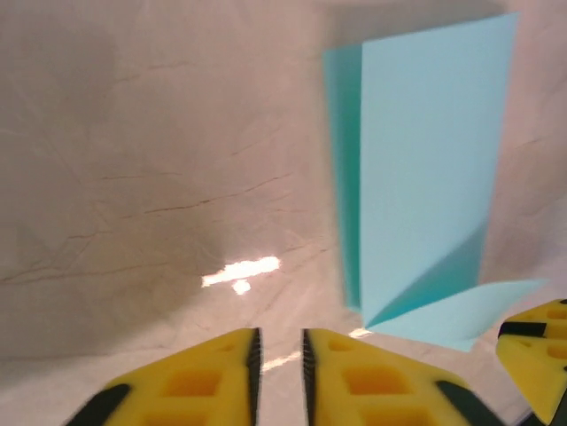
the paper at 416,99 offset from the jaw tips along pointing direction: 6.5 cm
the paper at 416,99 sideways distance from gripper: 5.0 cm right
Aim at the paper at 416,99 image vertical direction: Up
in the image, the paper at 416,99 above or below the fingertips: Above
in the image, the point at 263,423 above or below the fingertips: Below
